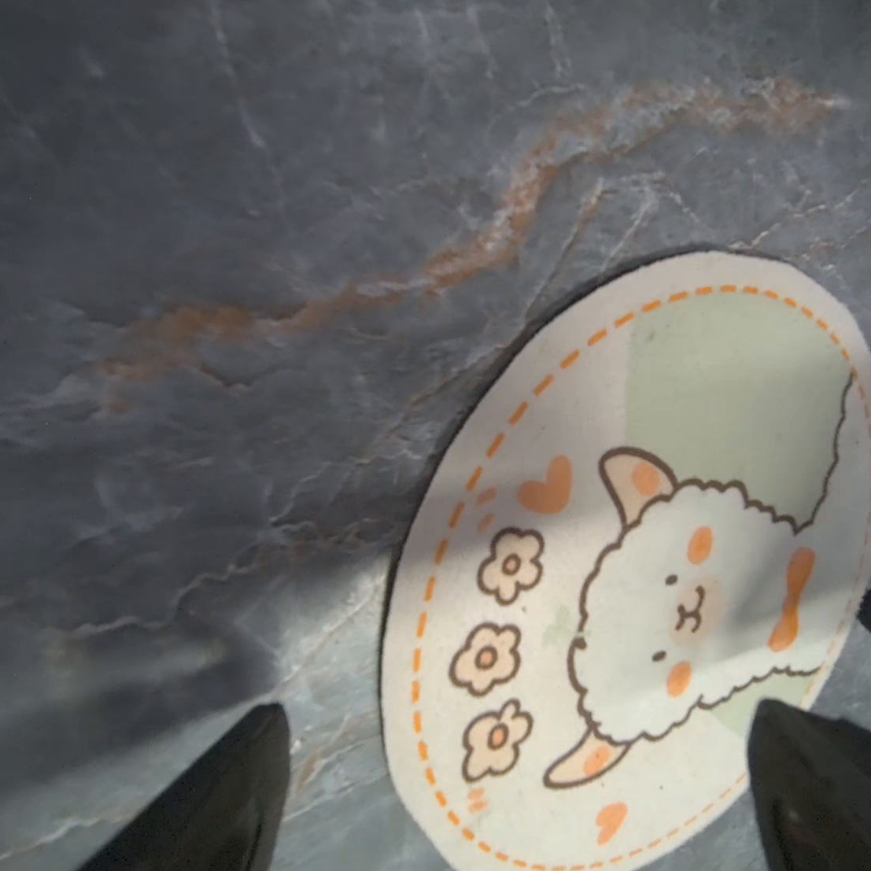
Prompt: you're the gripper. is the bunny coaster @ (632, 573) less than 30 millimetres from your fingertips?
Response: no

